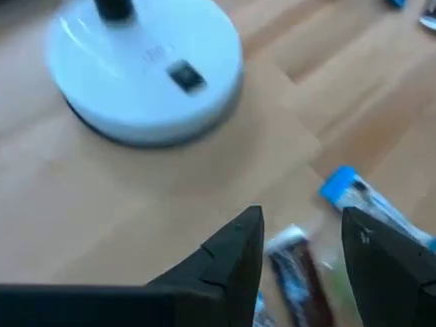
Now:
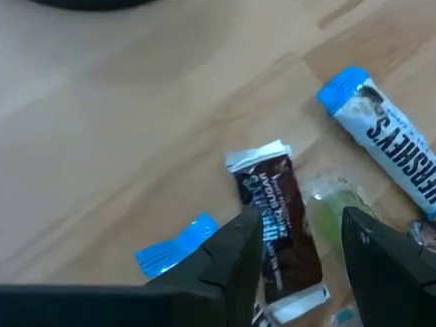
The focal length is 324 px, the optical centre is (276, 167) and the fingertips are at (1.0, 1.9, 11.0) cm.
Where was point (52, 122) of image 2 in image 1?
[143, 227]
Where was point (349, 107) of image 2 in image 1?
[344, 196]
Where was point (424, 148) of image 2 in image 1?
[403, 222]
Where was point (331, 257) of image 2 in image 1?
[342, 309]
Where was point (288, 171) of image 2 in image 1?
[305, 250]
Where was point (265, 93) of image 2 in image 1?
[283, 191]
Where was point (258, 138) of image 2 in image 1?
[282, 225]
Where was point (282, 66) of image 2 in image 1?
[294, 170]
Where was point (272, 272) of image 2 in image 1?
[299, 322]
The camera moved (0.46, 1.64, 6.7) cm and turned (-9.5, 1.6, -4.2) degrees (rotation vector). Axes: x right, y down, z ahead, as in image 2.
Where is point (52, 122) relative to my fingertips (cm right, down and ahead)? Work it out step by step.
In image 1: (143, 227)
Lens distortion: small
With the camera's turn undone = (143, 227) rotated by (9.5, -1.6, 4.2) degrees = (132, 163)
Shift in x = 132 − 52 = 80 px
Pixels from centre = 132 − 276 = -144 px
Depth = (focal length × move right − pixels from centre × move ahead) ÷ shift = (324 × 0.46 − (-144) × 6.7) ÷ 80 = (149.04 − (-964.8)) ÷ 80 = 1113.84 ÷ 80 = 13.9 cm
Right of the camera = (x − centre x) × depth ÷ focal length = (52 − 276) × 13.9 ÷ 324 = -9.6 cm
Down from the camera = (y − centre y) × depth ÷ focal length = (122 − 167) × 13.9 ÷ 324 = -1.9 cm
Offset = (right, down, depth) − fingertips = (-9.6, -1.9, 13.9) − (1.0, 1.9, 11.0) = (-10.6, -3.8, 2.9) cm
Between the fingers? no
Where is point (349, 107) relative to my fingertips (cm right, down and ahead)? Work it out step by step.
In image 1: (344, 196)
Lens distortion: small
With the camera's turn undone = (344, 196) rotated by (9.5, -1.6, 4.2) degrees = (334, 147)
Shift in y = 147 − 107 = 40 px
Pixels from centre = 147 − 167 = -20 px
Depth = (focal length × move down − pixels from centre × move ahead) ÷ shift = (324 × 1.64 − (-20) × 6.7) ÷ 40 = (531.36 − (-134)) ÷ 40 = 665.36 ÷ 40 = 16.6 cm
Right of the camera = (x − centre x) × depth ÷ focal length = (349 − 276) × 16.6 ÷ 324 = 3.7 cm
Down from the camera = (y − centre y) × depth ÷ focal length = (107 − 167) × 16.6 ÷ 324 = -3.1 cm
Offset = (right, down, depth) − fingertips = (3.7, -3.1, 16.6) − (1.0, 1.9, 11.0) = (2.7, -5.0, 5.6) cm
Between the fingers? no
